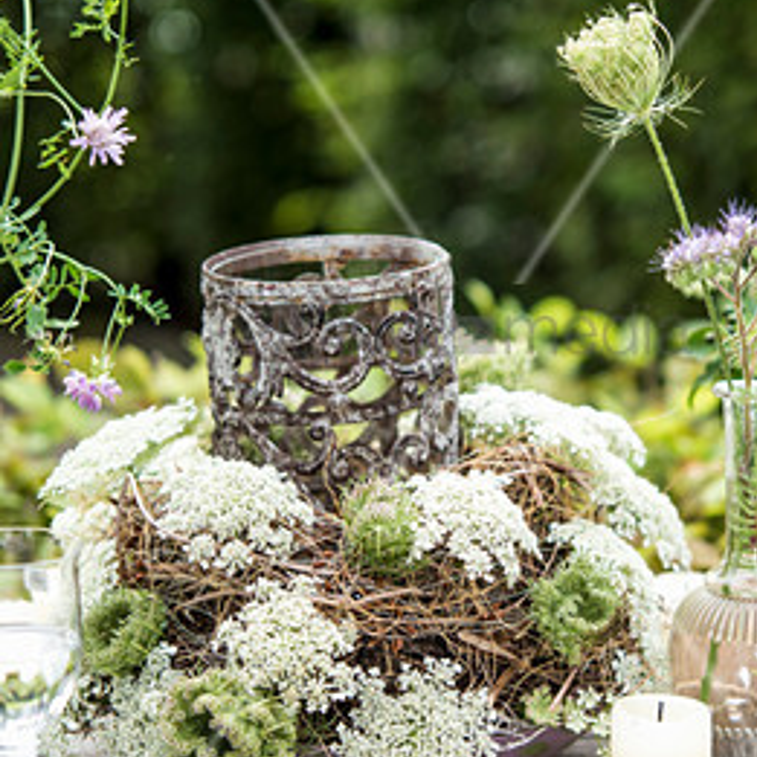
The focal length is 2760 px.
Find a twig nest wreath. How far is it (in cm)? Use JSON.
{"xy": [363, 604], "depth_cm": 133.1}
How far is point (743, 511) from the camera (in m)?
1.331
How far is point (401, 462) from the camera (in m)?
1.408
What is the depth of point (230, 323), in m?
1.381
